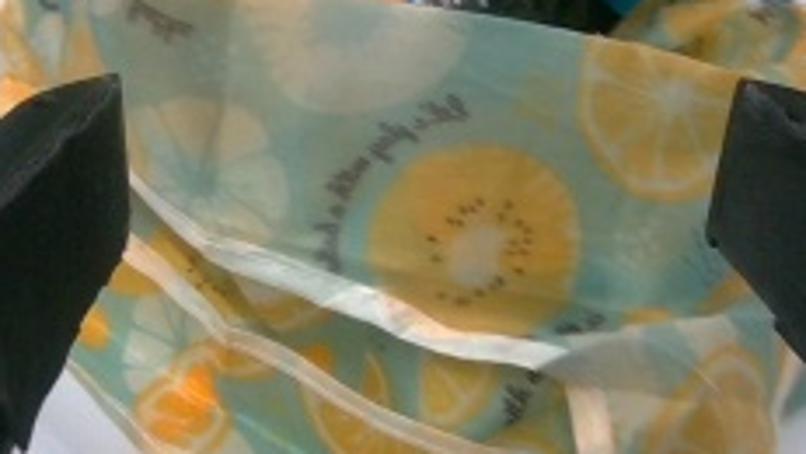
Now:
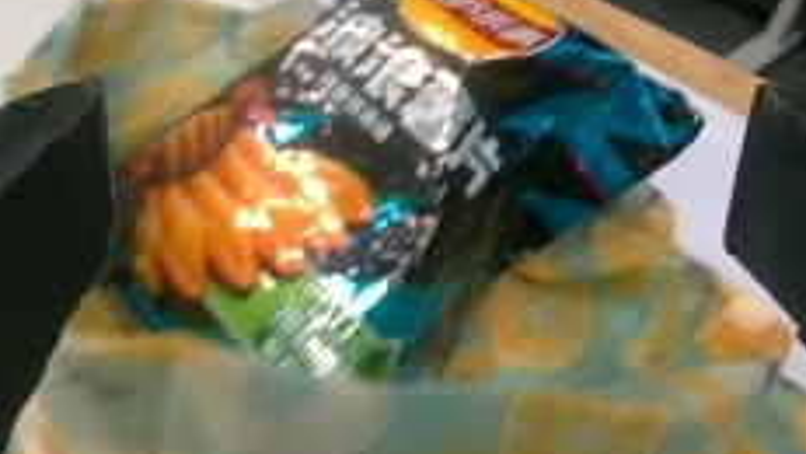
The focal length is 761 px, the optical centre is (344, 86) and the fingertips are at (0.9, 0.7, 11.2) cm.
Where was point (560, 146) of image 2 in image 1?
out of view
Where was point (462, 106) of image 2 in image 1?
out of view
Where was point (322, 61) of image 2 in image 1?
out of view
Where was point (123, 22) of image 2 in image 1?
out of view
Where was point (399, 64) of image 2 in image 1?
out of view
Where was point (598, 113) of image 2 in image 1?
out of view
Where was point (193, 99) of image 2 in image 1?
out of view
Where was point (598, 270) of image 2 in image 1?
[669, 42]
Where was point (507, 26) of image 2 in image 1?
out of view
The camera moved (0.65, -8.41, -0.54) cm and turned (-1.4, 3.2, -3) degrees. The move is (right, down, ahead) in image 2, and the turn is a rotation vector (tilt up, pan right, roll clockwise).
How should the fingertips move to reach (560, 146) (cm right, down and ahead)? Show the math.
Same point in image 1: out of view, so can't triangulate
Estimated depth ≈ 28.6 cm
Right of the camera = (x − centre x) × depth / focal length = (560 − 344) × 28.6 / 761 = 8.1 cm
Down from the camera = (y − centre y) × depth / focal length = (146 − 86) × 28.6 / 761 = 2.3 cm
From the fingertips = (right, down, depth) − fingertips = (8.1, 2.3, 28.6) − (0.9, 0.7, 11.2) = (7.2, 1.6, 17.4) cm
Would the fingertips close on that exact spot? no
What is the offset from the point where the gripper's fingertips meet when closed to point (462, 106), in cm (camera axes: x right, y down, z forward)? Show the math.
Same point in image 1: out of view, so can't triangulate
Estimated depth ≈ 25.5 cm
Right of the camera = (x − centre x) × depth / focal length = (462 − 344) × 25.5 / 761 = 4.0 cm
Down from the camera = (y − centre y) × depth / focal length = (106 − 86) × 25.5 / 761 = 0.7 cm
From the fingertips = (right, down, depth) − fingertips = (4.0, 0.7, 25.5) − (0.9, 0.7, 11.2) = (3.1, 0.0, 14.3) cm
Would the fingertips close on that exact spot? no
